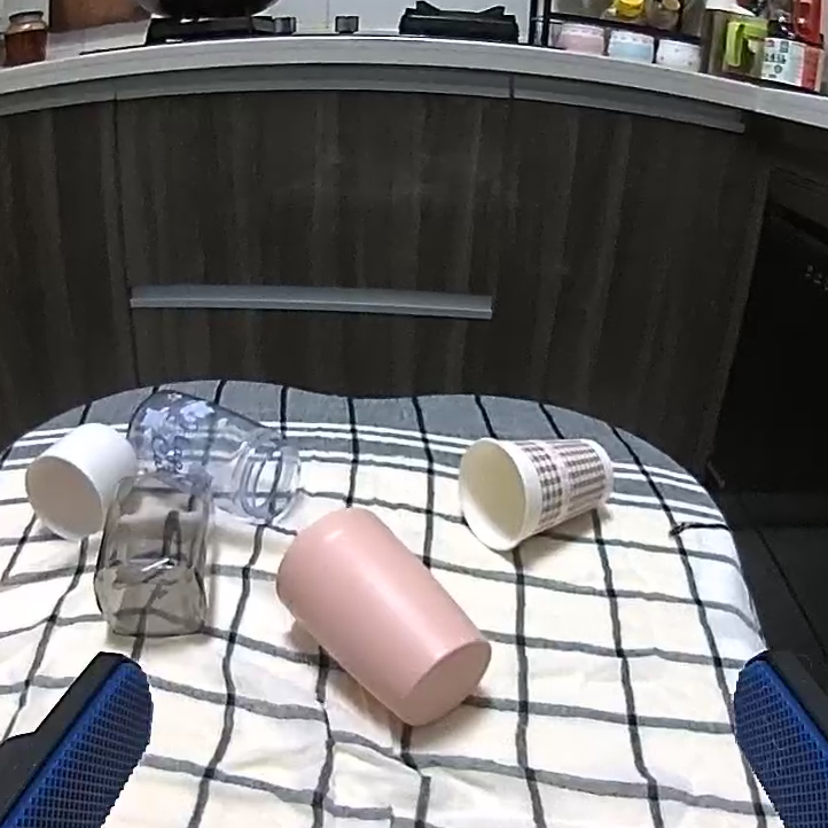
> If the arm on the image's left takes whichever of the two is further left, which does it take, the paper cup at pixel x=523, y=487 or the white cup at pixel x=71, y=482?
the white cup
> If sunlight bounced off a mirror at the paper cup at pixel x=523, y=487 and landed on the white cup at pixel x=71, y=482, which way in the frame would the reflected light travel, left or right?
left
